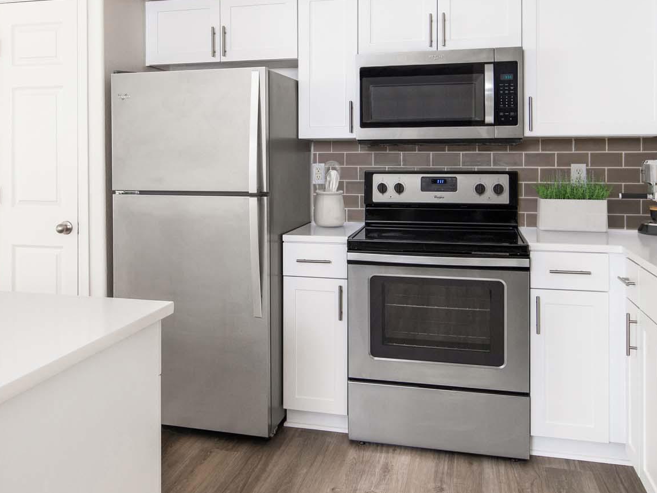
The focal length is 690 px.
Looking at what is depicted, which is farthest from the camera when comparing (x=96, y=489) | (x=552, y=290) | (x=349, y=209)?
(x=349, y=209)

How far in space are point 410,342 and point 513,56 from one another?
4.35ft

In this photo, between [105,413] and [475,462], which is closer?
[105,413]

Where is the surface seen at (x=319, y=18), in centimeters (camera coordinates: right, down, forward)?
(-5, -111, 326)

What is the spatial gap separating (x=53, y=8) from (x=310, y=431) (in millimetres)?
2350

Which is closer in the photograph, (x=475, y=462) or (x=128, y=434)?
(x=128, y=434)

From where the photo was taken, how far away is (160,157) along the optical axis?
3.06m

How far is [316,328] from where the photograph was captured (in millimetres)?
3164

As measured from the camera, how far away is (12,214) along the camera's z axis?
3.29 m

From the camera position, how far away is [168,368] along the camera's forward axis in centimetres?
316

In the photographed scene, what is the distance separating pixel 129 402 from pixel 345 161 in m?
2.24

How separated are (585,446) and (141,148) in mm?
2306

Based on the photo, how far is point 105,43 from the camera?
3.10m

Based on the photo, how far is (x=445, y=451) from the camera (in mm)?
3064

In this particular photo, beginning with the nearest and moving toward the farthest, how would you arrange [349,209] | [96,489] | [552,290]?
[96,489]
[552,290]
[349,209]

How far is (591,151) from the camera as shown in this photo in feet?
11.1

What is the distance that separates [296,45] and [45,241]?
1.57 m

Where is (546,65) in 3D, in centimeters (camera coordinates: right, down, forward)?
(97, -82, 310)

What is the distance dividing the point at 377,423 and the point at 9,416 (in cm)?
207

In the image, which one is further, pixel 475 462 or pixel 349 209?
pixel 349 209

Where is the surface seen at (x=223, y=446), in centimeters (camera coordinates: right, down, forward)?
(-47, 88, 310)

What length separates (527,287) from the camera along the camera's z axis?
2.89 metres

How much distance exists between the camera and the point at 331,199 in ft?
11.3
